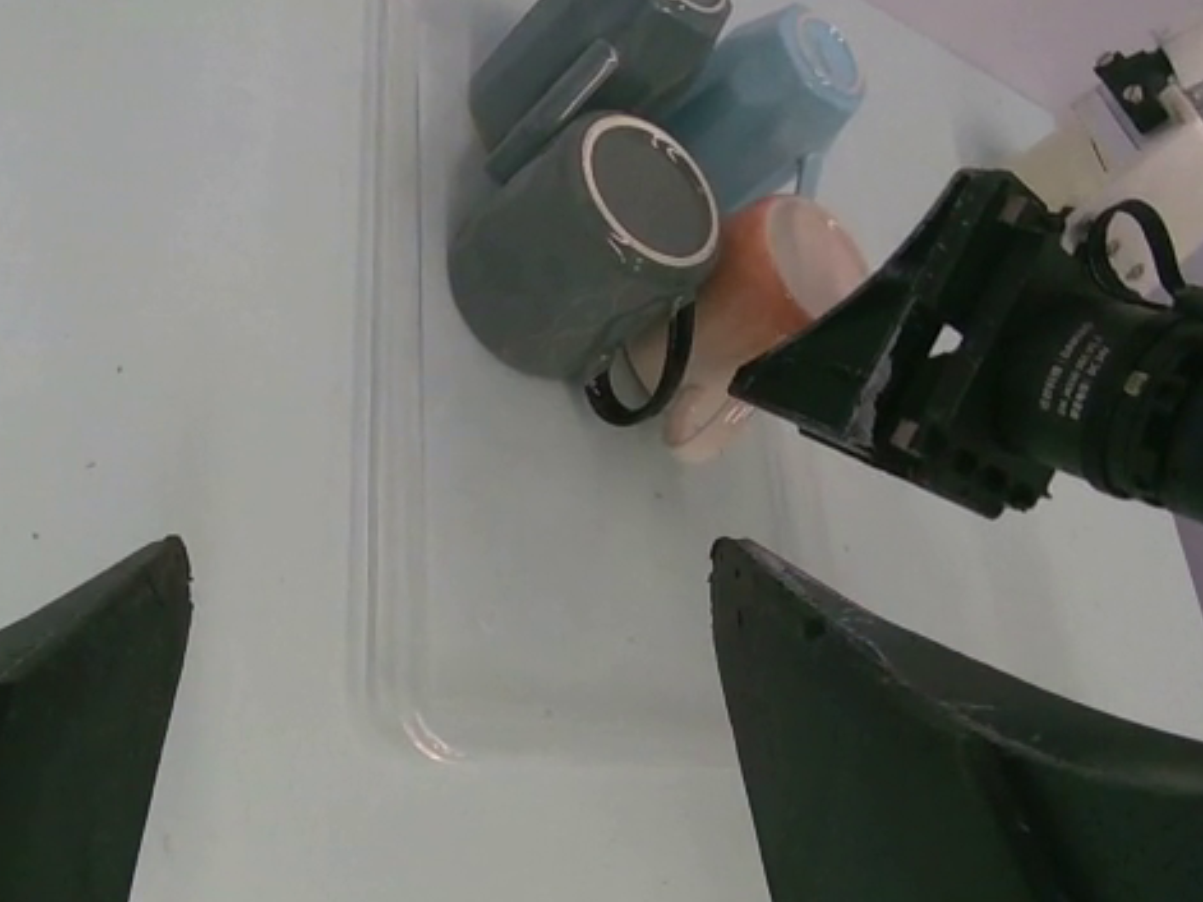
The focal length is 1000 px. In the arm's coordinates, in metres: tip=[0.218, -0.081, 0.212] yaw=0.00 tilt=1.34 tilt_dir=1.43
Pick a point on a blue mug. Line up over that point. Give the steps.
Blue mug: at (775, 93)
Where the gripper would land: (121, 730)
Error right in the picture ≈ 0.242 m
Error up in the picture ≈ 0.296 m
Picture right, in the arm's axes = (cos(yaw), sin(yaw)) = (cos(0.00), sin(0.00)) = (1.000, 0.000)
Picture up, in the arm's axes = (-sin(yaw), cos(yaw)) = (0.000, 1.000)
Move = error right * picture right + error up * picture up = 0.242 * (1.000, 0.000) + 0.296 * (0.000, 1.000) = (0.242, 0.296) m
Goal = tip + move = (0.218, -0.081) + (0.242, 0.296) = (0.460, 0.215) m
Distance to move = sqrt(0.242^2 + 0.296^2) = 0.382 m
Lined up before the move (within 0.02 m)? 0.382 >= 0.02, so no
